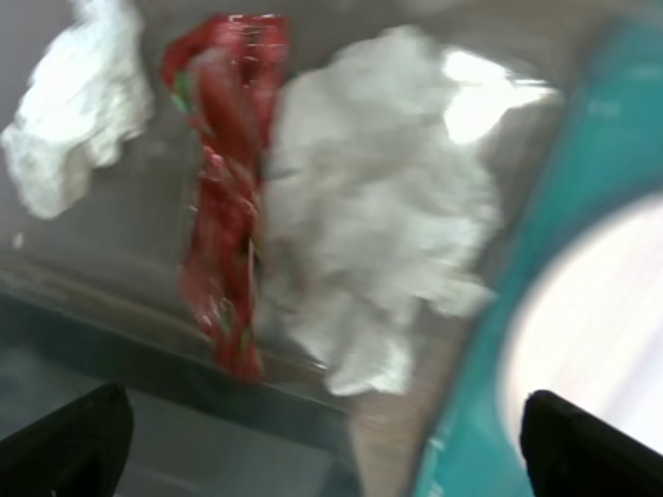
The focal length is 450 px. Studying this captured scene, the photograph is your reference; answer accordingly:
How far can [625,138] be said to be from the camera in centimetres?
18.1

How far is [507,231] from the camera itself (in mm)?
195

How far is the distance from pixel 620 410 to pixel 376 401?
0.124 meters

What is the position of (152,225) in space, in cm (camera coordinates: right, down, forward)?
(-8.4, -1.1, 20.9)

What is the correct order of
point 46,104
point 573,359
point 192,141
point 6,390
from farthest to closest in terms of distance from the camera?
1. point 6,390
2. point 573,359
3. point 192,141
4. point 46,104

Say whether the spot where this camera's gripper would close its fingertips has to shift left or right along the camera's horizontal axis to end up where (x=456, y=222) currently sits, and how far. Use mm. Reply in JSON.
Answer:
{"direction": "right", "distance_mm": 51}

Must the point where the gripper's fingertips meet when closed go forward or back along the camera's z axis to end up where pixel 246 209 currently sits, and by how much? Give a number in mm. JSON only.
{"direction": "forward", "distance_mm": 76}

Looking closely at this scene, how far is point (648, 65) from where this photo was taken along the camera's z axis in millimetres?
172

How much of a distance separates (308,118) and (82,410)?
118 mm

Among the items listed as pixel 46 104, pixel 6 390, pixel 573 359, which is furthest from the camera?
pixel 6 390

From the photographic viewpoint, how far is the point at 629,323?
8.25 inches

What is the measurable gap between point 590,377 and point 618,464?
0.180 meters

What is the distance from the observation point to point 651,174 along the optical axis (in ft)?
0.606

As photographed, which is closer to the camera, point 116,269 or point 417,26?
point 417,26

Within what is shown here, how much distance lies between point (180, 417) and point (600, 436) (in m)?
0.222

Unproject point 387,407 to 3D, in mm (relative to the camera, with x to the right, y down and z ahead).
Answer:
(29, 83, 233)

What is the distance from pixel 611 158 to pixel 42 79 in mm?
223

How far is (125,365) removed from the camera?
9.28 inches

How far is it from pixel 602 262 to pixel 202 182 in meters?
0.175

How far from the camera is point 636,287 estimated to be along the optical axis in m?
0.203

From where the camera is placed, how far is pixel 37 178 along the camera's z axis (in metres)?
0.176

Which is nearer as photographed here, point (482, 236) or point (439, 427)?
point (482, 236)

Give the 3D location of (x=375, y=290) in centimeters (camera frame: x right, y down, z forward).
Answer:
(1.8, 1.7, 18.4)

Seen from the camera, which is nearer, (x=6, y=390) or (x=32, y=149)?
(x=32, y=149)

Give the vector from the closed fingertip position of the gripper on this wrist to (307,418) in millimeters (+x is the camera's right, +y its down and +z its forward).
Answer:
(-11, 57, 143)

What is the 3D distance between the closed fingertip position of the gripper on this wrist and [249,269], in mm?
91

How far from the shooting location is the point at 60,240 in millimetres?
212
